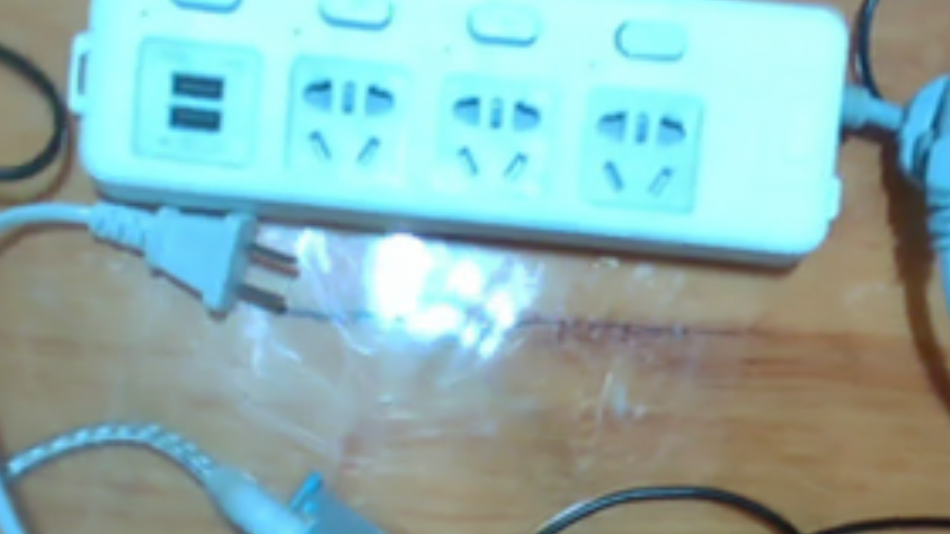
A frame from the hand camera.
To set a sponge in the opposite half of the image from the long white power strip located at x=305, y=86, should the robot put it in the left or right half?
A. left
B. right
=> B
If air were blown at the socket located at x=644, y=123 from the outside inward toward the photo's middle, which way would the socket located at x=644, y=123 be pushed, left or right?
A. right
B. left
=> B
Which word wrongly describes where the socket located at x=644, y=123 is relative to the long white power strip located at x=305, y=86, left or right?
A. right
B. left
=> B
